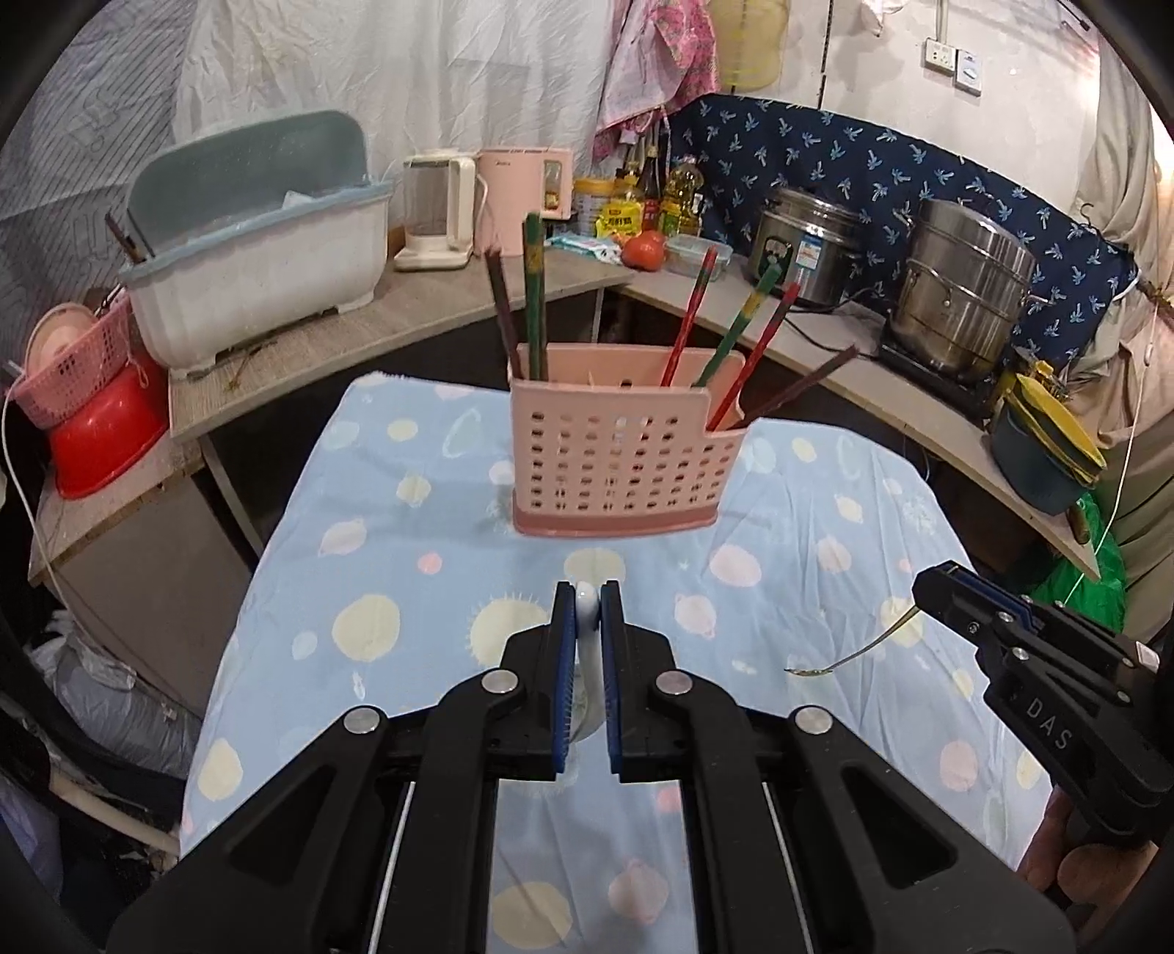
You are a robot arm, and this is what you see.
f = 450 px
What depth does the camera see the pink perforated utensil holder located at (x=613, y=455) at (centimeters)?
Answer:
33.2 cm.
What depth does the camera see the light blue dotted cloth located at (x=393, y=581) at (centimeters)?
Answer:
31.9 cm.
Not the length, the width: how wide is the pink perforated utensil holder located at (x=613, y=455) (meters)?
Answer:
0.177 m.
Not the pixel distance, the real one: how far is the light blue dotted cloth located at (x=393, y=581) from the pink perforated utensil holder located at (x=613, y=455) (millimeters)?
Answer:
194 mm.
